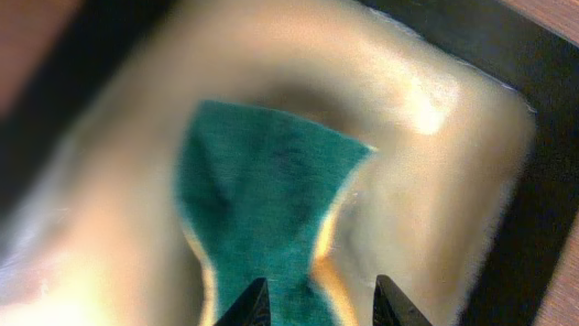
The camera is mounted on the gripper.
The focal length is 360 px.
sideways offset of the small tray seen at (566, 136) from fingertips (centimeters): right: 10.3
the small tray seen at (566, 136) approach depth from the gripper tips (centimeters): 7.1
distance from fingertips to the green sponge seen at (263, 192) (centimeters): 4.5
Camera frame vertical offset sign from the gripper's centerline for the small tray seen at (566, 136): up
